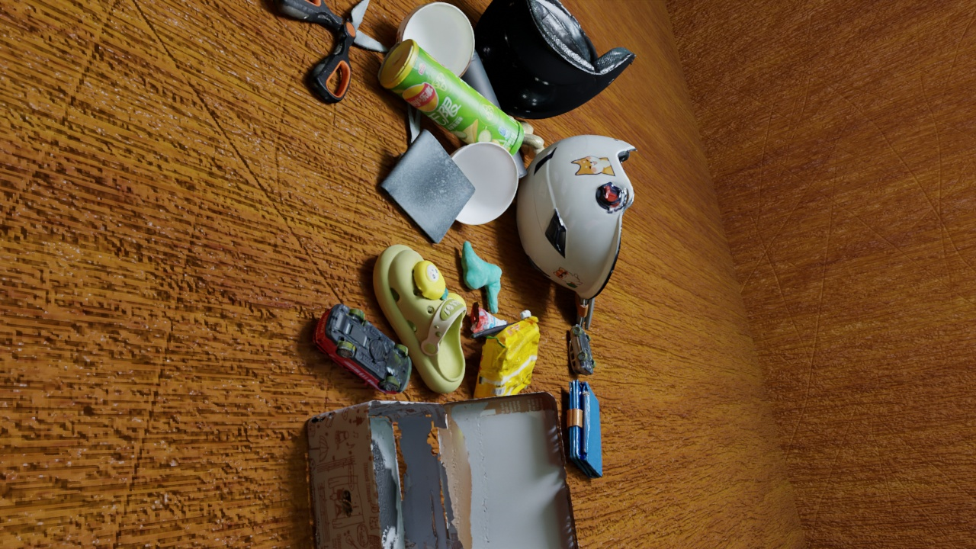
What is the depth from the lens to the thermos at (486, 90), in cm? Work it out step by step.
Edge pixels: (470, 60), (520, 178)
Actual size across the line of sight ≈ 20.0 cm
Size in the image = √((520 - 470)² + (178 - 60)²) = 128 px
Focal length ≈ 700 px
Distance from the camera = focal length × actual size / size in the image = 700 × 20.0 / 128 = 109.4 cm
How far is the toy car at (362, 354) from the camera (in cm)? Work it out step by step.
Edge pixels: (321, 315), (407, 385)
Actual size across the line of sight ≈ 11.3 cm
Size in the image = √((407 - 321)² + (385 - 315)²) = 111 px
Distance from the camera = focal length × actual size / size in the image = 700 × 11.3 / 111 = 71.3 cm
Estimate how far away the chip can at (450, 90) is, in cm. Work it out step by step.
Edge pixels: (386, 55), (519, 147)
Actual size across the line of sight ≈ 22.4 cm
Size in the image = √((519 - 386)² + (147 - 55)²) = 162 px
Distance from the camera = focal length × actual size / size in the image = 700 × 22.4 / 162 = 96.8 cm
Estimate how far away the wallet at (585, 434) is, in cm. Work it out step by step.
Edge pixels: (585, 381), (588, 477)
Actual size across the line of sight ≈ 15.5 cm
Size in the image = √((588 - 585)² + (477 - 381)²) = 96 px
Distance from the camera = focal length × actual size / size in the image = 700 × 15.5 / 96 = 113.0 cm
